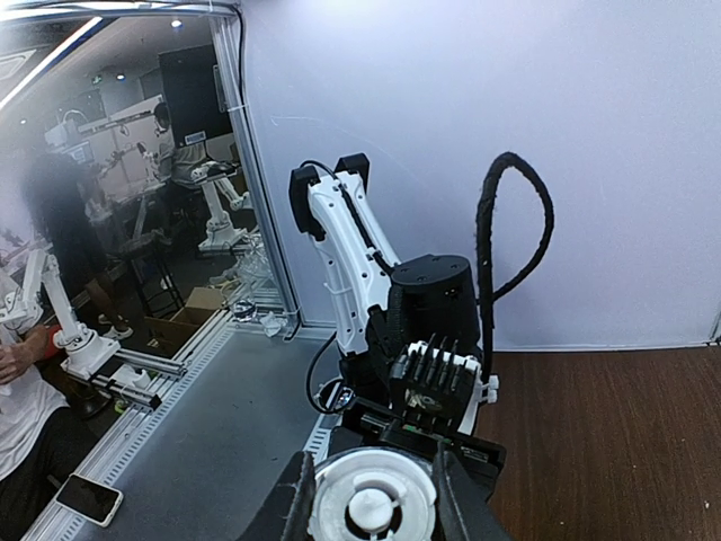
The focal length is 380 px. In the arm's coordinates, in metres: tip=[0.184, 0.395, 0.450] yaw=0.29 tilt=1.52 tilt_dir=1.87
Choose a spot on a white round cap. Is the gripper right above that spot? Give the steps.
White round cap: at (372, 506)
Going straight down, the gripper lands at: (372, 472)
Error right in the picture ≈ 0.000 m
Error up in the picture ≈ -0.013 m
Picture right, in the arm's axes = (cos(yaw), sin(yaw)) = (cos(0.29), sin(0.29)) = (0.958, 0.286)
Picture up, in the arm's axes = (-sin(yaw), cos(yaw)) = (-0.286, 0.958)
Move = error right × picture right + error up × picture up = 0.000 × (0.958, 0.286) + (-0.013) × (-0.286, 0.958) = (0.004, -0.012) m
Goal = tip + move = (0.184, 0.395) + (0.004, -0.012) = (0.188, 0.383) m
Length of the move = √(0.004² + (-0.012)²) = 0.013 m
Lined up (within 0.02 m)? 0.013 < 0.02, so yes
